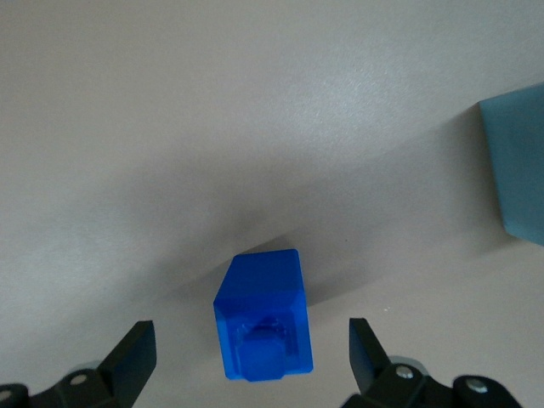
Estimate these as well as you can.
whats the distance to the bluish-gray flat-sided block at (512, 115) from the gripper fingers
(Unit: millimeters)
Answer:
177 millimetres
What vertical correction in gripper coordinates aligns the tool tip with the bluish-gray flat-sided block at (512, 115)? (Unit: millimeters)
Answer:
up 99 millimetres
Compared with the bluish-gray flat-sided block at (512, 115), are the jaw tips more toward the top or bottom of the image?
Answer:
bottom
